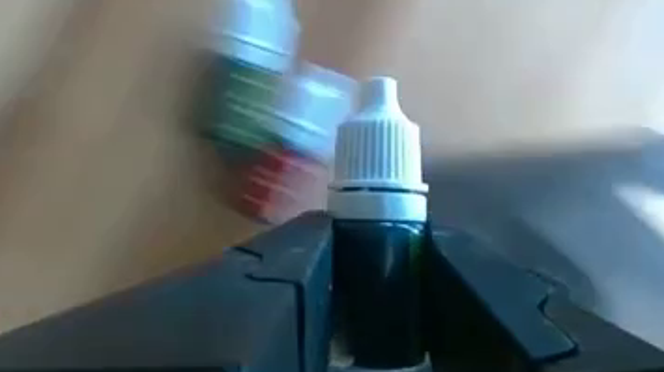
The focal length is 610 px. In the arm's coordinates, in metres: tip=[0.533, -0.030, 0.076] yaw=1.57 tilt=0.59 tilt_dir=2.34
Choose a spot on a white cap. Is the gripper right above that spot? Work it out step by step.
White cap: at (376, 189)
Spot straight below the gripper: (264, 211)
Gap right in the image ≈ -0.009 m, after correcting for the viewing angle (in raw pixels, the point is right of the landing spot)
Gap up in the image ≈ 0.010 m
Image right, in the arm's axes = (cos(yaw), sin(yaw)) = (cos(1.57), sin(1.57)) = (0.001, 1.000)
Image up, in the arm's axes = (-sin(yaw), cos(yaw)) = (-1.000, 0.001)
Move = gap right · image right + gap up · image up = -0.009 · (0.001, 1.000) + 0.010 · (-1.000, 0.001) = (-0.010, -0.009) m
New position = tip + move = (0.533, -0.030) + (-0.010, -0.009) = (0.523, -0.039) m
Distance to move = √((-0.010)² + (-0.009)²) = 0.013 m
Lined up (within 0.02 m)? 0.013 < 0.02, so yes
